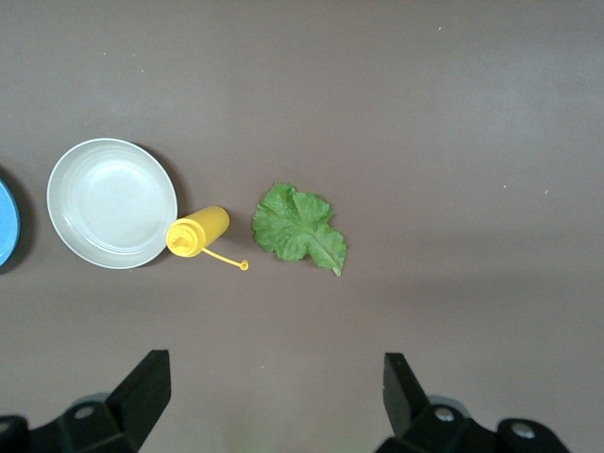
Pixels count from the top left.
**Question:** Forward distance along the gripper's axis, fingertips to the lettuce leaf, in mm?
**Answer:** ~402 mm.

